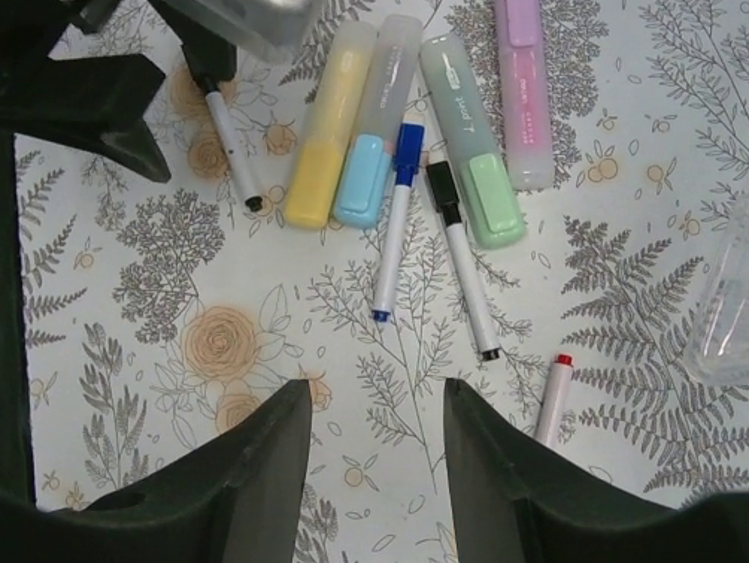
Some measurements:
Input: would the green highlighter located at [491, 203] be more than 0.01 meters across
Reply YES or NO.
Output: YES
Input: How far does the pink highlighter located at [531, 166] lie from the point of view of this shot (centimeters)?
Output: About 29.7 centimeters from the camera.
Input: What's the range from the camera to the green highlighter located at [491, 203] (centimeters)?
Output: That's 29.1 centimeters.
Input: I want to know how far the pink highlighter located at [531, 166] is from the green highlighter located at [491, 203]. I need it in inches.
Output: About 1.2 inches.
